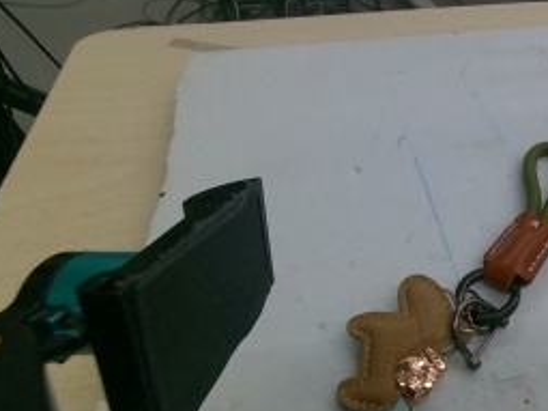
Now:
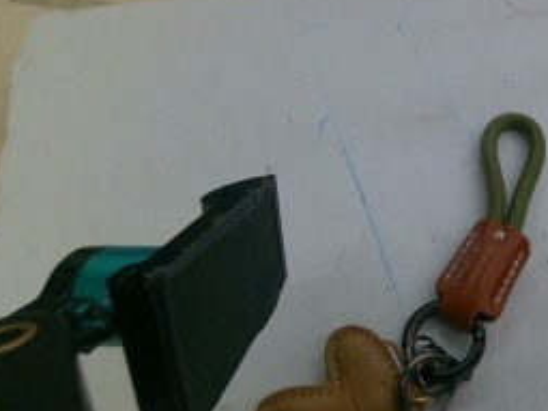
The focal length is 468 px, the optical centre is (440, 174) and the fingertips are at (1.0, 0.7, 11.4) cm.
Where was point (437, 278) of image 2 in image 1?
[484, 253]
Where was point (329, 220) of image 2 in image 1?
[402, 208]
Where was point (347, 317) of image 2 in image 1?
[414, 274]
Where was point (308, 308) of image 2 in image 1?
[384, 267]
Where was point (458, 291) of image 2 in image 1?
[500, 261]
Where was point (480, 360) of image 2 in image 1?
[515, 310]
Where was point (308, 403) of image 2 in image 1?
[385, 323]
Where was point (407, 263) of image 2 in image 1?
[461, 243]
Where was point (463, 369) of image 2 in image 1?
[501, 316]
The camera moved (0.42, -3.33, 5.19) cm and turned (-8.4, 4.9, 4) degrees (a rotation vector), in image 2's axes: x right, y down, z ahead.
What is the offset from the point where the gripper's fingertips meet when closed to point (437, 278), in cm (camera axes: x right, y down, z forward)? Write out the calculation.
In image 1: (484, 253)
Lens distortion: small
Corrected for the turn = (484, 253) rotated by (8.4, -4.9, -4) degrees = (446, 182)
Parallax in y = 182 - 278 = -96 px
Pixels from centre = 182 - 174 = 8 px
Depth = (focal length × move down - pixels from centre × move ahead) / parallax = (468 × (-3.33) - 8 × 5.19) / (-96) = (-1558.44 - 41.52) / (-96) = -1599.96 / (-96) = 16.7 cm
Right of the camera = (x - centre x) × depth / focal length = (437 - 440) × 16.7 / 468 = -0.1 cm
Down from the camera = (y - centre y) × depth / focal length = (278 - 174) × 16.7 / 468 = 3.7 cm
Offset = (right, down, depth) - fingertips = (-0.1, 3.7, 16.7) - (1.0, 0.7, 11.4) = (-1.1, 3.0, 5.3) cm
Is that point where the fingertips would close? no
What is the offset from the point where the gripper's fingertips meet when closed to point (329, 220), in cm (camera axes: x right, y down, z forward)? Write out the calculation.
In image 1: (402, 208)
Lens distortion: small
Corrected for the turn = (402, 208) rotated by (8.4, -4.9, -4) degrees = (361, 143)
Parallax in y = 143 - 220 = -77 px
Pixels from centre = 143 - 174 = -31 px
Depth = (focal length × move down - pixels from centre × move ahead) / parallax = (468 × (-3.33) - (-31) × 5.19) / (-77) = (-1558.44 - (-160.89)) / (-77) = -1397.55 / (-77) = 18.1 cm
Right of the camera = (x - centre x) × depth / focal length = (329 - 440) × 18.1 / 468 = -4.3 cm
Down from the camera = (y - centre y) × depth / focal length = (220 - 174) × 18.1 / 468 = 1.8 cm
Offset = (right, down, depth) - fingertips = (-4.3, 1.8, 18.1) - (1.0, 0.7, 11.4) = (-5.3, 1.1, 6.7) cm
Is that point where the fingertips would close? no
